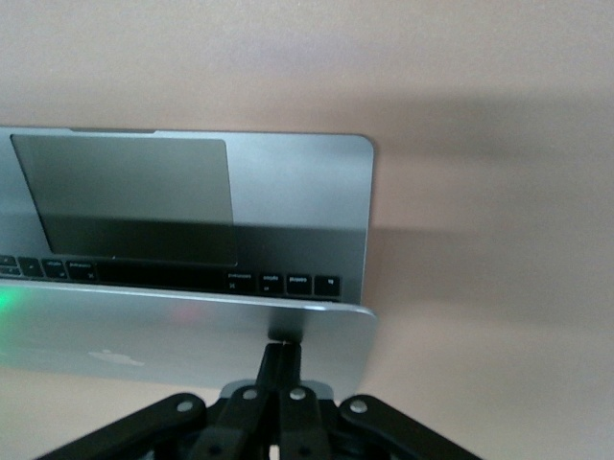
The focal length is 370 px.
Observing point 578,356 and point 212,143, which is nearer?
point 212,143

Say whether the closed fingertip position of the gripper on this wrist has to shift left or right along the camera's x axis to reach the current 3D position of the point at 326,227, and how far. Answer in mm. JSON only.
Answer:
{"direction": "right", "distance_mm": 21}

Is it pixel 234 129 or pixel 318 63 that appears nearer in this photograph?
pixel 318 63

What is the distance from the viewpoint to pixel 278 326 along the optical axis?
16.5 cm

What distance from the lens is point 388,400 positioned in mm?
304

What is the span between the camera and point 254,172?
220 millimetres

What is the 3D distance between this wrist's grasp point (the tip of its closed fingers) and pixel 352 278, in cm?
9.5

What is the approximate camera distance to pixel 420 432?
0.098m

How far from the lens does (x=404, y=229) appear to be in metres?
0.235

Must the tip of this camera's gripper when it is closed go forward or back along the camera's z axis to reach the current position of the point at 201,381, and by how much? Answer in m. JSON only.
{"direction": "forward", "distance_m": 0.069}

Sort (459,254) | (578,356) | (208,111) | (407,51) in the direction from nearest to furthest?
(407,51), (208,111), (459,254), (578,356)

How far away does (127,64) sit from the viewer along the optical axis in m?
0.208

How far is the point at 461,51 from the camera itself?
0.618 ft

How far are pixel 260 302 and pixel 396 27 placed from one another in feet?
0.497

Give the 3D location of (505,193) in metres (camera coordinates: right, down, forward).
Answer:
(0.116, -0.023, 0.218)

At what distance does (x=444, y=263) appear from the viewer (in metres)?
0.243

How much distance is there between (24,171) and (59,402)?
23.8cm

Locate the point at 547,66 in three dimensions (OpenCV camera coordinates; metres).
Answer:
(0.121, -0.084, 0.187)

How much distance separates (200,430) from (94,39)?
8.29 inches

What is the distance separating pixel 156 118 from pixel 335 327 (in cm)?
16.1

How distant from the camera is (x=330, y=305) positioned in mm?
151

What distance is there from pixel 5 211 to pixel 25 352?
9.7 cm

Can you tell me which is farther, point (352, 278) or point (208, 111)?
point (352, 278)

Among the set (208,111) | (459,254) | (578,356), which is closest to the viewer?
(208,111)

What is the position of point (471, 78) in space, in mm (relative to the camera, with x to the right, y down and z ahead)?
(85, -81, 193)

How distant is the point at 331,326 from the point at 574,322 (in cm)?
19.7

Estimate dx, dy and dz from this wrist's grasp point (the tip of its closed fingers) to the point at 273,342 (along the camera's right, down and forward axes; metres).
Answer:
(-0.006, -0.007, 0.013)
